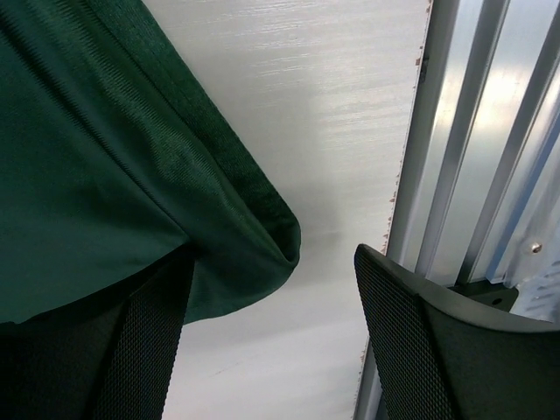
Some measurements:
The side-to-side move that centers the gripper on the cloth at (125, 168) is 4.9 cm left.
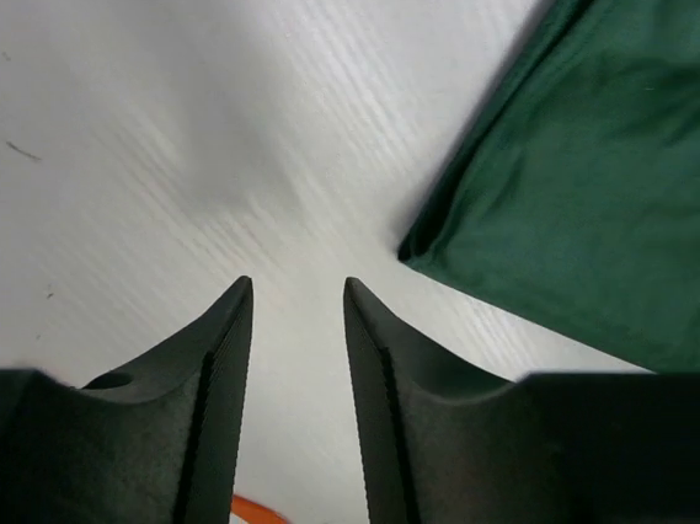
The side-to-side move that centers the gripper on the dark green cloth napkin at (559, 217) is 10.3 cm right.
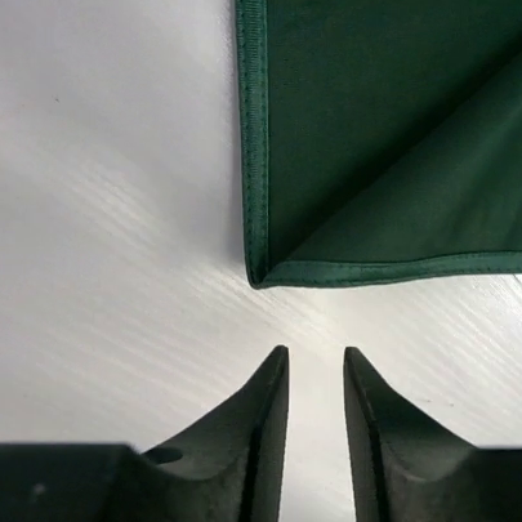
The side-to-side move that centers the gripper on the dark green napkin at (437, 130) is 3.9 cm right.
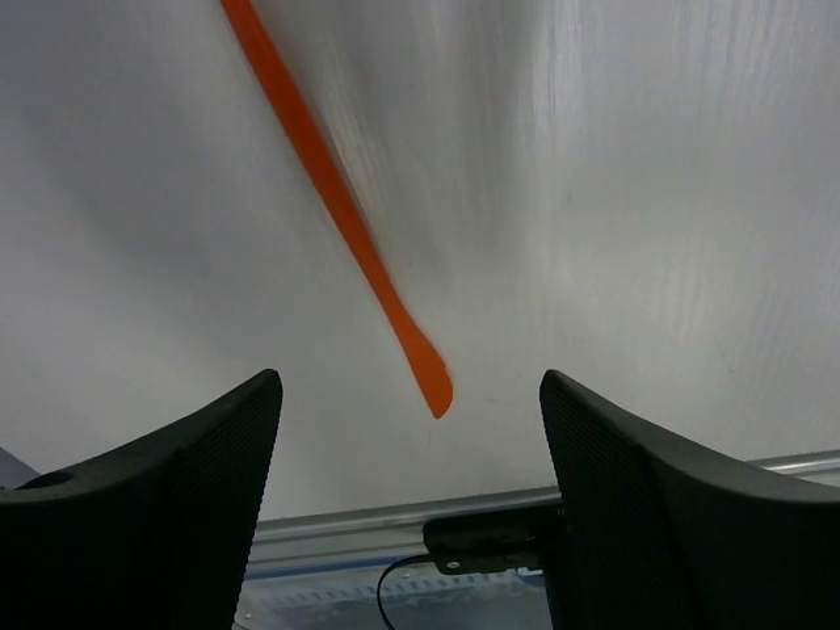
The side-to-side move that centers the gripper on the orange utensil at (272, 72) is 3.4 cm left.
